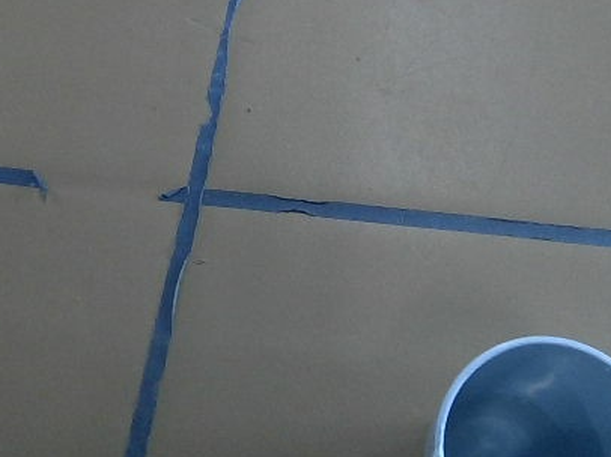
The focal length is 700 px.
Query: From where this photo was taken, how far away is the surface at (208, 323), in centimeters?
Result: Close to 35.5 centimetres.
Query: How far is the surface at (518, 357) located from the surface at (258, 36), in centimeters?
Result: approx 25.5 centimetres
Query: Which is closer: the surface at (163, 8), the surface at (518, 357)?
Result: The surface at (518, 357) is closer.
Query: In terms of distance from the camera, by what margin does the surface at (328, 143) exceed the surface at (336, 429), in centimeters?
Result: That's about 6.0 centimetres.
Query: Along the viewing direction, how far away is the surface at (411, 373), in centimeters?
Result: It's 34.2 centimetres away.
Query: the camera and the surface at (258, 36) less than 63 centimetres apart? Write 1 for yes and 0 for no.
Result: 1
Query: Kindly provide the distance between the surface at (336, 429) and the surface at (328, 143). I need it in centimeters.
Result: Estimated: 15.6 centimetres.
